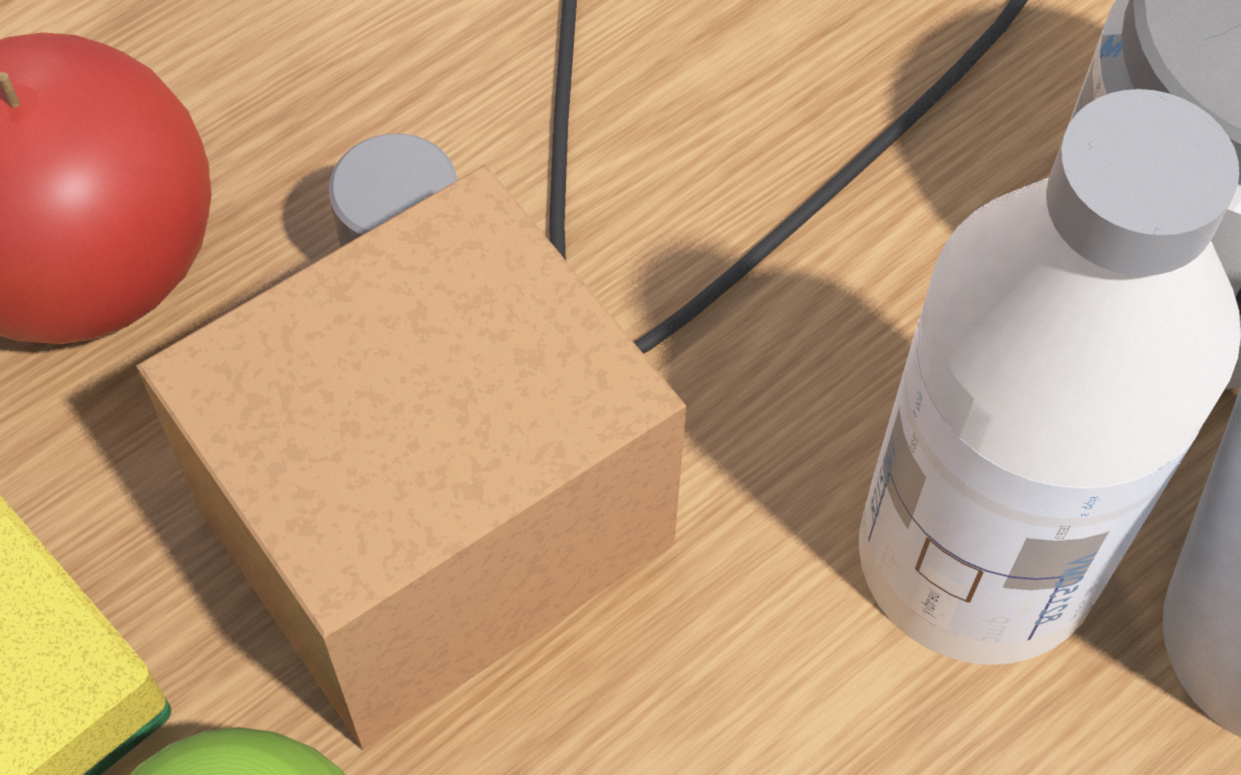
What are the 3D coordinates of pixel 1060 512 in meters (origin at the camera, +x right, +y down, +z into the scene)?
(0.087, 0.025, 0.383)

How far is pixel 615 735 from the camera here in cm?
45.1

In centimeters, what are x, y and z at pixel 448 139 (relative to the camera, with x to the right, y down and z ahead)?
(-4.7, -6.8, 53.0)

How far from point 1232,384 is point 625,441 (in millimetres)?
174

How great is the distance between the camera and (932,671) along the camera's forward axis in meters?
0.46

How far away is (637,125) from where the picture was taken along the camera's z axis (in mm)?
533

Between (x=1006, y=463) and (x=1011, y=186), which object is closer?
(x=1006, y=463)

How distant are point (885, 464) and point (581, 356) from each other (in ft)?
0.24

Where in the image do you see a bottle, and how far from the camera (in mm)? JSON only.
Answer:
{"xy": [1055, 383], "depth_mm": 352}

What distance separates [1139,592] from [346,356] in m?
0.20

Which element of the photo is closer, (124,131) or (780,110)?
(124,131)

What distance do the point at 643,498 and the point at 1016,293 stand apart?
116 millimetres

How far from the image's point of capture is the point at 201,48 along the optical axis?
1.785 feet

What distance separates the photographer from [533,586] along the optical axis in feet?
1.43

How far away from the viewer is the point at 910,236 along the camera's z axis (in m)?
0.52

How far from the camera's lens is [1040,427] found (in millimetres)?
358

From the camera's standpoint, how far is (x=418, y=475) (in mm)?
400

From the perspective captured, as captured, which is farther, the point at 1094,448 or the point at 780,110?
the point at 780,110
